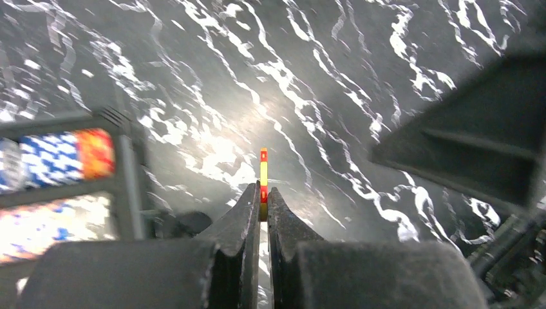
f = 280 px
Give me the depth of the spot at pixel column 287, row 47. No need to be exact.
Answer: Close to 31 cm.
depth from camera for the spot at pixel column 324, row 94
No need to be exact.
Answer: Close to 31 cm.
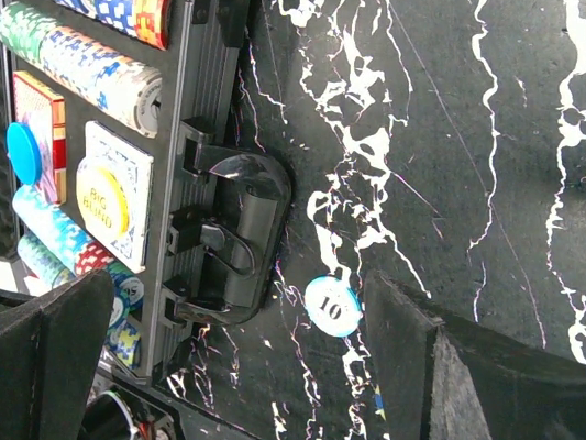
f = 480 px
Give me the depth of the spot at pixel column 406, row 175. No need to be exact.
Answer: Close to 25 cm.
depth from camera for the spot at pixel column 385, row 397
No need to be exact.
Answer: Close to 12 cm.
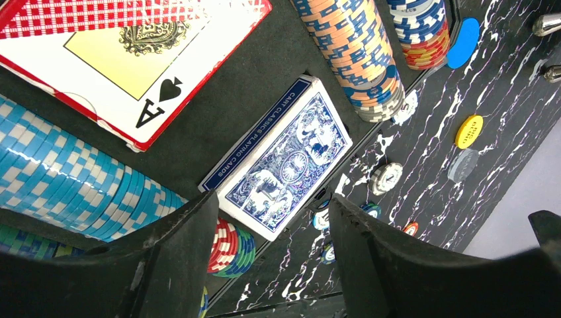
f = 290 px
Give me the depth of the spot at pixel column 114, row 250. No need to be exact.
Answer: Close to 7 cm.
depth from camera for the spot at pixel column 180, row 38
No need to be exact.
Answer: Close to 12 cm.
